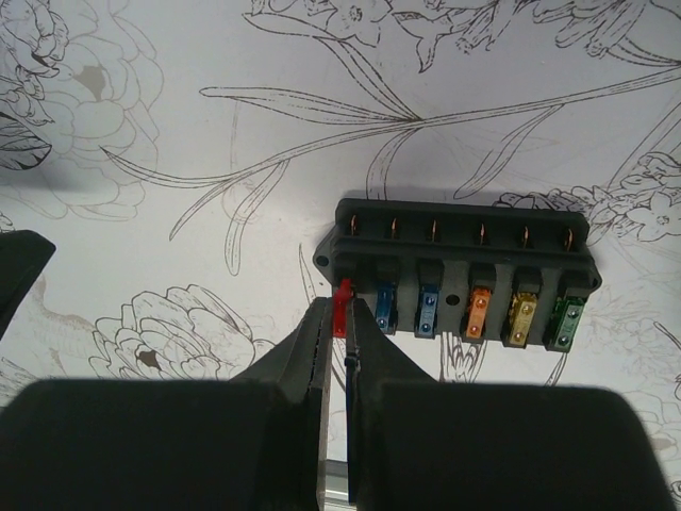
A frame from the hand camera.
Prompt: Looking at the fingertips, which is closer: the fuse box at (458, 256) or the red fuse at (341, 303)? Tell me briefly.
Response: The red fuse, it's closer.

